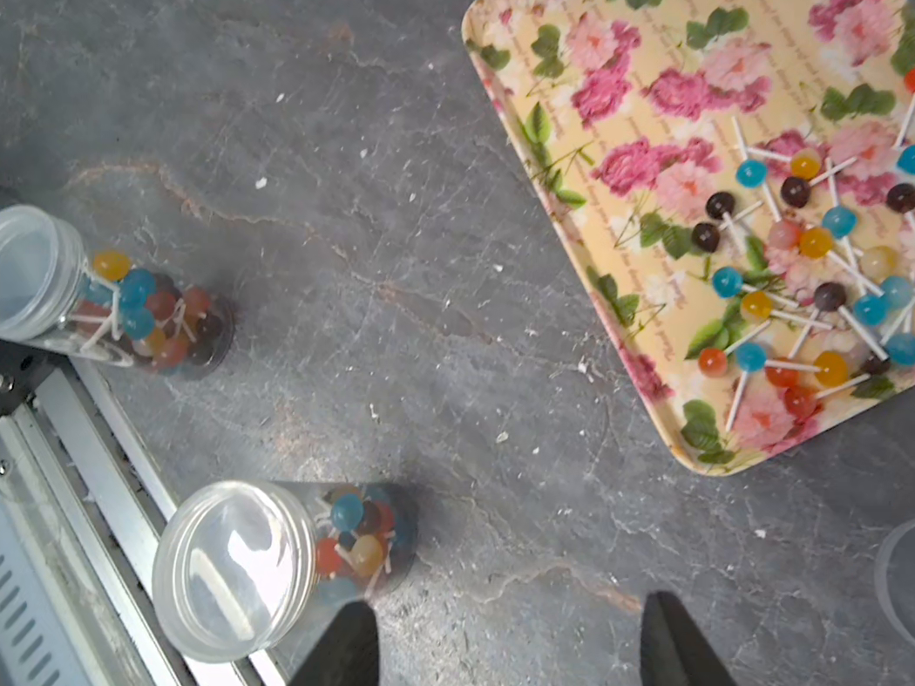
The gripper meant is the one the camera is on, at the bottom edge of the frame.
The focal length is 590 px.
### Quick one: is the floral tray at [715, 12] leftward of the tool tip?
Nope

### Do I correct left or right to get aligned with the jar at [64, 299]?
Left

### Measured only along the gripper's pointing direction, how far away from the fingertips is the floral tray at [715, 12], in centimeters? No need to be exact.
About 32 centimeters

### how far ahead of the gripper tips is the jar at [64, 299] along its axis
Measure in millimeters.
About 170 millimeters

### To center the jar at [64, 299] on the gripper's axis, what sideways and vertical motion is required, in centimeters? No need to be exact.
Left by 19 centimeters, then down by 2 centimeters

